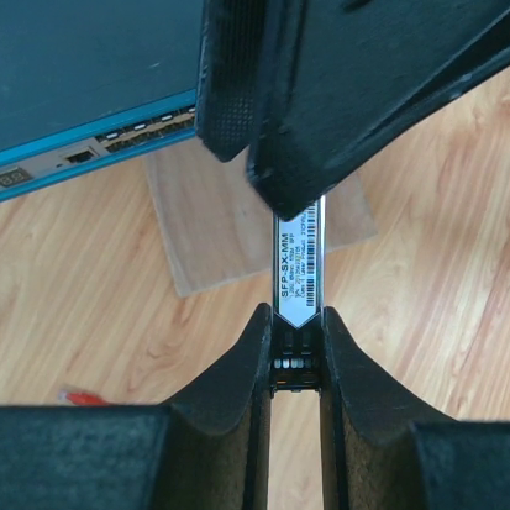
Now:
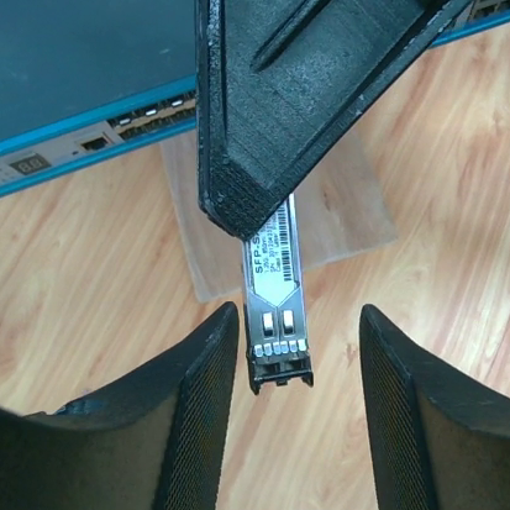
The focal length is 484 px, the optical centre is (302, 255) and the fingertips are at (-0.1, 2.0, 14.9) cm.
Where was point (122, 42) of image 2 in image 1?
[110, 54]
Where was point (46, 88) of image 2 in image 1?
[29, 101]
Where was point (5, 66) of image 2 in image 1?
out of view
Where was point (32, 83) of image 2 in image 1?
[14, 95]
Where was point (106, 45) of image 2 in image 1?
[93, 56]
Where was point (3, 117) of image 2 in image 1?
out of view
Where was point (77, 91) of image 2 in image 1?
[62, 106]
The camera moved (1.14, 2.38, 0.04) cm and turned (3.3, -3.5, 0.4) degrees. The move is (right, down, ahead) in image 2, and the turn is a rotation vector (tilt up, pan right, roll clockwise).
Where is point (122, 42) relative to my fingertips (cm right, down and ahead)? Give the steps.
In image 1: (110, 54)
Lens distortion: small
Corrected for the turn = (110, 54) rotated by (-3.3, 3.5, -0.4) degrees = (146, 91)
Disparity in y = 91 − 42 = 49 px
Pixels from centre = 91 − 255 = -164 px
Depth = (focal length × move down − pixels from centre × move ahead) ÷ disparity = (484 × 2.38 − (-164) × 0.04) ÷ 49 = (1151.92 − (-6.56)) ÷ 49 = 1158.48 ÷ 49 = 23.6 cm
Right of the camera ≈ -8.9 cm
Down from the camera ≈ -10.6 cm
From the fingertips = (right, down, depth) − fingertips = (-8.9, -10.6, 23.6) − (-0.1, 2.0, 14.9) = (-8.8, -12.6, 8.7) cm
Would closing now pinch that exact spot? no
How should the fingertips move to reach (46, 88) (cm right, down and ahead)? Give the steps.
In image 1: (29, 101)
Lens distortion: small
Corrected for the turn = (29, 101) rotated by (-3.3, 3.5, -0.4) degrees = (70, 137)
Disparity in y = 137 − 88 = 49 px
Pixels from centre = 137 − 255 = -118 px
Depth = (focal length × move down − pixels from centre × move ahead) ÷ disparity = (484 × 2.38 − (-118) × 0.04) ÷ 49 = (1151.92 − (-4.72)) ÷ 49 = 1156.64 ÷ 49 = 23.6 cm
Right of the camera ≈ -12.7 cm
Down from the camera ≈ -8.2 cm
From the fingertips = (right, down, depth) − fingertips = (-12.7, -8.2, 23.6) − (-0.1, 2.0, 14.9) = (-12.6, -10.2, 8.7) cm
Would closing now pinch that exact spot? no
